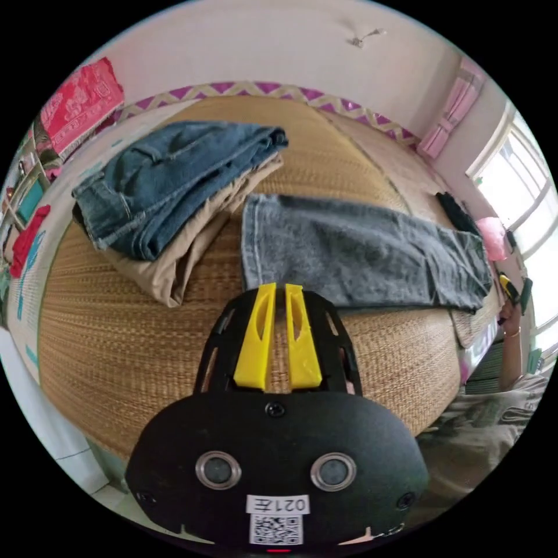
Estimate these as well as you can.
point (x=364, y=211) camera range: 42.1 centimetres
depth of point (x=301, y=172): 46.8 centimetres
depth difference (point (x=393, y=259) farther than point (x=194, y=155)): 14.1 centimetres
point (x=154, y=217) z-depth: 20.9 centimetres
point (x=190, y=367) observed depth: 22.7 centimetres
point (x=271, y=207) depth from viewpoint: 34.0 centimetres
